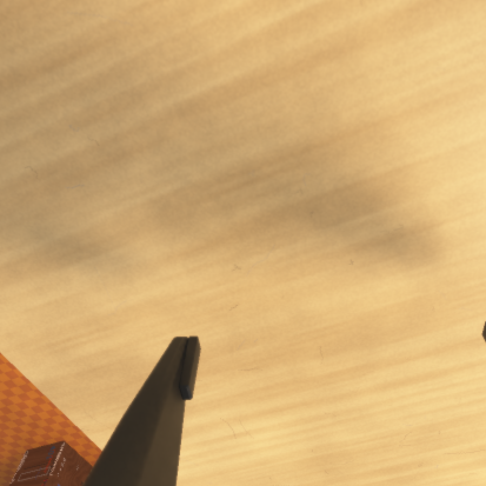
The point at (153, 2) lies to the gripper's left.
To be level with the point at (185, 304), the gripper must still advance 18 millimetres.
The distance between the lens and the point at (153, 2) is 92 millimetres.
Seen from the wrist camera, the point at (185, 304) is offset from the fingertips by 42 millimetres left.
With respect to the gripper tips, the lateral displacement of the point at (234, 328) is 28 millimetres left.
